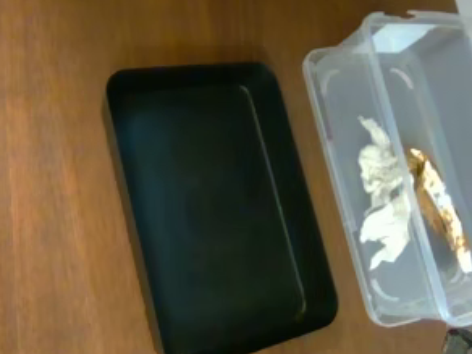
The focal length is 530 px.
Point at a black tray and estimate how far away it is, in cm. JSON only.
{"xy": [240, 288], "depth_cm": 50.6}
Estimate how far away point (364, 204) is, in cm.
58.5
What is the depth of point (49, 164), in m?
0.460
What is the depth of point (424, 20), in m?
0.578
